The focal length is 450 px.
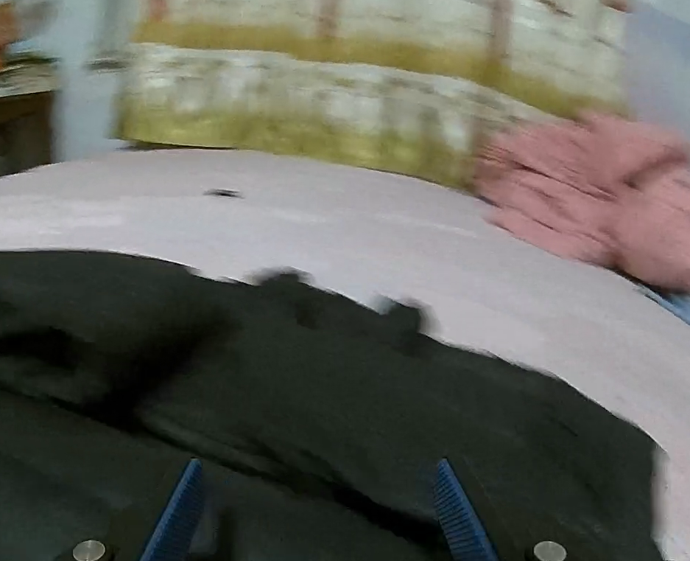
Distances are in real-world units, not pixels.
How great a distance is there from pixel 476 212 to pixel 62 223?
88.0cm

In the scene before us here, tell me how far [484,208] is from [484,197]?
6.5cm

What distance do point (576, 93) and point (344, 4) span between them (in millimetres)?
717

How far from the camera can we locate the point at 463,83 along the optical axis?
44.65 inches

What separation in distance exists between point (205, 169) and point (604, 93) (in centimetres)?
114.2

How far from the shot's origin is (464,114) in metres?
1.165

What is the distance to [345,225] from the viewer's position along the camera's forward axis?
2.466 ft

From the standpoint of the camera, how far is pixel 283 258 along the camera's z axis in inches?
22.75

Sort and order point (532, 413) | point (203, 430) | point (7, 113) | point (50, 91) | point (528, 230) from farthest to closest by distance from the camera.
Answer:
1. point (50, 91)
2. point (7, 113)
3. point (528, 230)
4. point (532, 413)
5. point (203, 430)

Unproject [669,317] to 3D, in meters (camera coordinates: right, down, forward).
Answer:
(0.577, 0.042, 0.654)

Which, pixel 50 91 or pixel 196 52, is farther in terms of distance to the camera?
pixel 50 91

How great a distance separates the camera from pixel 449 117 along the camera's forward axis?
117.6cm

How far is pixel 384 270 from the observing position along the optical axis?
1.942ft

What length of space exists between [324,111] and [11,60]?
3.905 feet

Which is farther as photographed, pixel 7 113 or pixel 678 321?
pixel 7 113

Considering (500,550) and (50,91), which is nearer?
(500,550)

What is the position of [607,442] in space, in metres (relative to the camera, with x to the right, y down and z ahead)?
(0.183, 0.104, 0.261)

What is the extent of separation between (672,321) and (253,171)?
3.102 feet

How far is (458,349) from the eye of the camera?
36.5cm

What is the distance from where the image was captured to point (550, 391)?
0.313 metres

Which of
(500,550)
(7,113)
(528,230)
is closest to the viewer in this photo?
(500,550)

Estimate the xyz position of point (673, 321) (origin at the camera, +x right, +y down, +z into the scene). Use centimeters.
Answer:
(57.7, 4.7, 64.2)

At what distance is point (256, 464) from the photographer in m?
0.215
